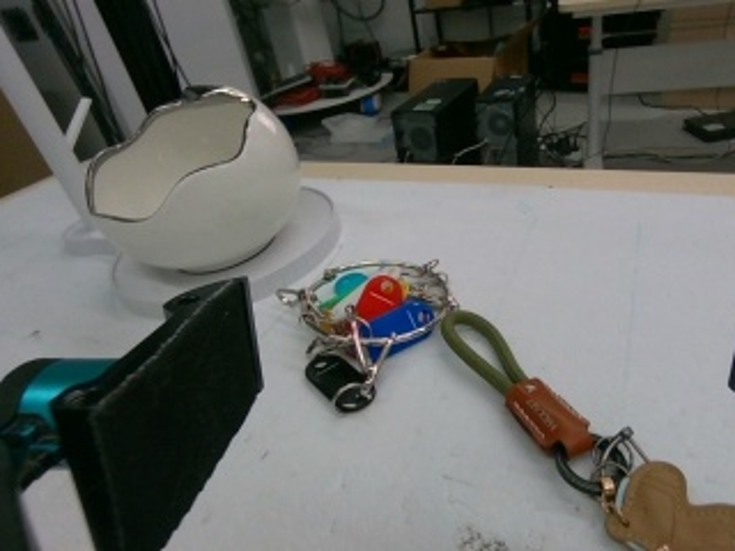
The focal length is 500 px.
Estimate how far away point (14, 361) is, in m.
0.308
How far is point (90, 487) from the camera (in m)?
0.054
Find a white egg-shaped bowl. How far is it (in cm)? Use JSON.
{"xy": [191, 189], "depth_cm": 28.0}
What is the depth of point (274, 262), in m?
0.336
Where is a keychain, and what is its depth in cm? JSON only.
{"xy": [375, 304], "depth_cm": 27.1}
